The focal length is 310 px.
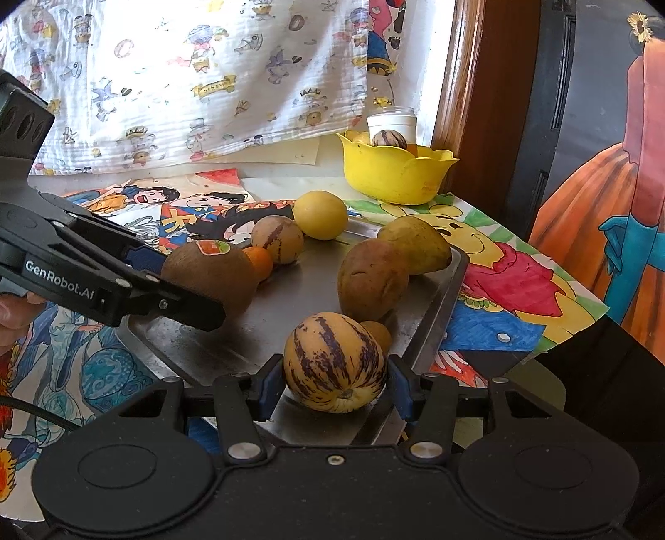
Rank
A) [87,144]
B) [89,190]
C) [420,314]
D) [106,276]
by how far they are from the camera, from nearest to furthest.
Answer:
[106,276] < [420,314] < [87,144] < [89,190]

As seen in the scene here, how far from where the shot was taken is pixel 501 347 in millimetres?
203

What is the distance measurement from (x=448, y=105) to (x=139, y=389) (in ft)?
2.110

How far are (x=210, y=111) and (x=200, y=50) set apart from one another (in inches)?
4.27

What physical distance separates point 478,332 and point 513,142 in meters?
0.605

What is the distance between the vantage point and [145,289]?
123mm

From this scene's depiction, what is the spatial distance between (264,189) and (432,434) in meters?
0.488

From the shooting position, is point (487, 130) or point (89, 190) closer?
point (89, 190)

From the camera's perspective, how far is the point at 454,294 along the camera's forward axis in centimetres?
24.8

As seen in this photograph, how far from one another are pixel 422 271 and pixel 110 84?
51.4cm

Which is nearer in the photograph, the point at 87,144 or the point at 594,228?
the point at 87,144

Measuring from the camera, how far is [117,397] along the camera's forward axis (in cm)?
13.7

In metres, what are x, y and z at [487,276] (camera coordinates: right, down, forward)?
(0.172, -0.012, 0.325)

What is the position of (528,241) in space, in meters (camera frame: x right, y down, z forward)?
(0.461, -0.109, 0.639)

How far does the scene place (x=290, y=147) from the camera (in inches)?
21.23

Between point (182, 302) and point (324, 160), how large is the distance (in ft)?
1.684

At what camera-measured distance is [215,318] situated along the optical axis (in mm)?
161

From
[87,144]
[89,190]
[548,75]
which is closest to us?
[87,144]

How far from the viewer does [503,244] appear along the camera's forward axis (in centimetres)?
42.2

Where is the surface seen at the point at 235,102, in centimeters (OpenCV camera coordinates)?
(-16.2, -29.6, 41.8)

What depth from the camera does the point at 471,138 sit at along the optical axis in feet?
1.726

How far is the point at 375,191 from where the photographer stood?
477 millimetres

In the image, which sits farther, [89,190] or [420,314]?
[89,190]
